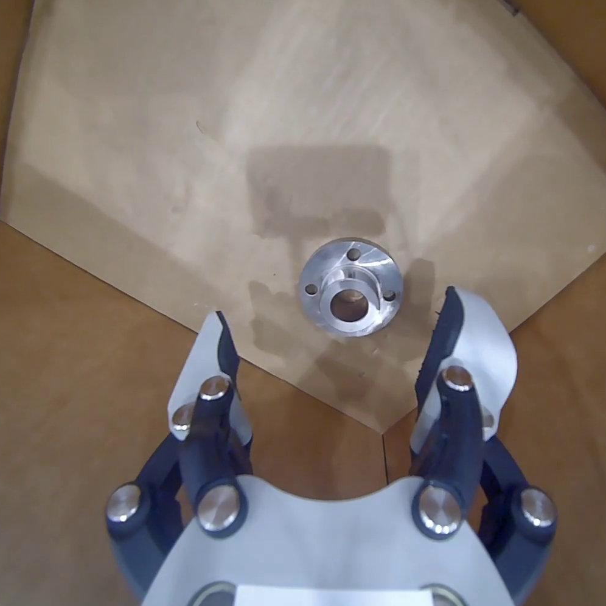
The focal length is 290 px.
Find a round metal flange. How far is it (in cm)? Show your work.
Location: (353, 293)
Endpoints: (299, 287), (402, 287)
Span in pixels = 402 - 299 = 103 px
True span ~ 5.5 cm
Distance from the camera = focal length * true span / span in pixels = 290 * 5.5 / 103 = 15.5 cm
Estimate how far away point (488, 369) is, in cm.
8.6
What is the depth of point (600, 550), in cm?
8.7
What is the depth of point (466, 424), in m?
0.07
